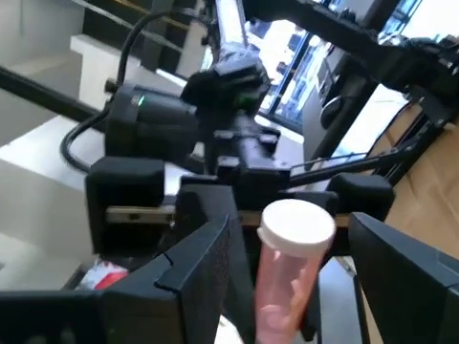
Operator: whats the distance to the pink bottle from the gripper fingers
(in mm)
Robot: 4 millimeters.
